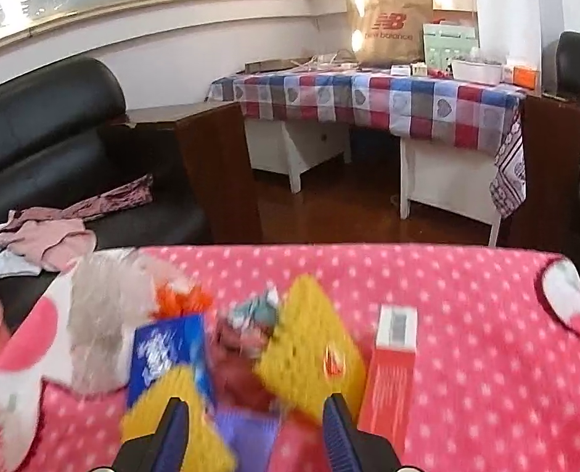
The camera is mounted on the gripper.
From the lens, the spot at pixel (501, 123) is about 949 mm away.
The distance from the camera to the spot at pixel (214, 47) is 1612 mm.
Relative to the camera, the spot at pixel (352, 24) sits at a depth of 1498 mm.
